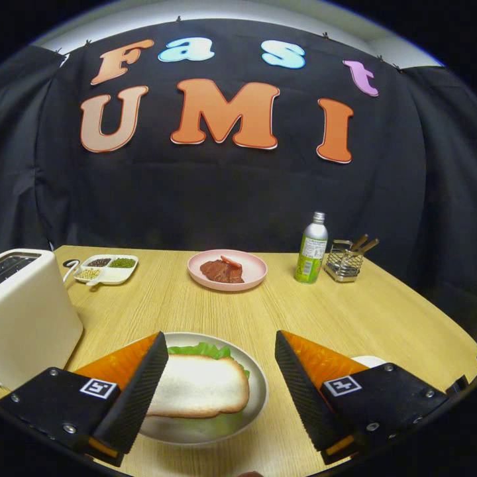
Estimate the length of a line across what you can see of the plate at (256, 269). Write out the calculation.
True span ≈ 20.9 cm
Edge pixels: (188, 270), (267, 270)
Apparent span = 267 − 188 = 79 px
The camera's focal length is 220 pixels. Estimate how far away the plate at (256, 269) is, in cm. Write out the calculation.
Distance from the camera = focal length × true span ÷ apparent span = 220 × 20.9 ÷ 79 = 58.2 cm
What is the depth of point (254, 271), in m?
0.58
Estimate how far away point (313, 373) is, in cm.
8.3
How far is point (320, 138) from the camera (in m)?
0.65
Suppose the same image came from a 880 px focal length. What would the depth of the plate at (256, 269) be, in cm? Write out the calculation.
Distance from the camera = focal length × true span ÷ apparent span = 880 × 20.9 ÷ 79 = 232.8 cm
